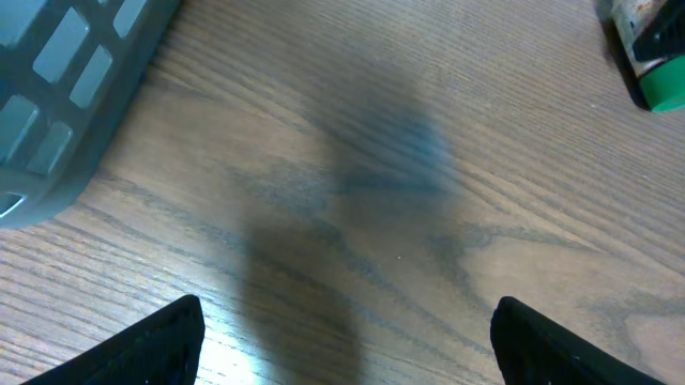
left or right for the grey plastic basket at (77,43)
Left.
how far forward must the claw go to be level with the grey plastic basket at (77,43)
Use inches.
2.9 inches.
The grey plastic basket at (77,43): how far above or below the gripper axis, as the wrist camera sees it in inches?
Up 2.6 inches.
